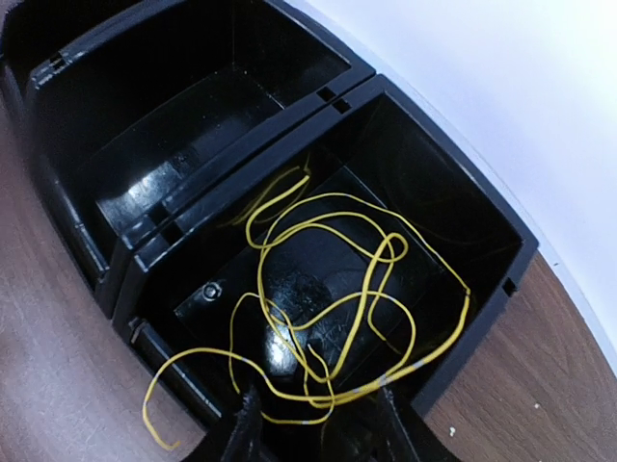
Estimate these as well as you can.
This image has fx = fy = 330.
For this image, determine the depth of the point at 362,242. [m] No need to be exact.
Approx. 0.20 m
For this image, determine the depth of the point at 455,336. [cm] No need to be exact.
Approx. 12 cm
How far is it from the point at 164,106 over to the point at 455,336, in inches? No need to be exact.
Approx. 9 in
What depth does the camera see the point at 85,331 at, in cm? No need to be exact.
Approx. 16 cm
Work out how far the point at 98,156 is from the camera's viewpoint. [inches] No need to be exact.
Approx. 7 in
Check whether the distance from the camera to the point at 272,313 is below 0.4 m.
Yes
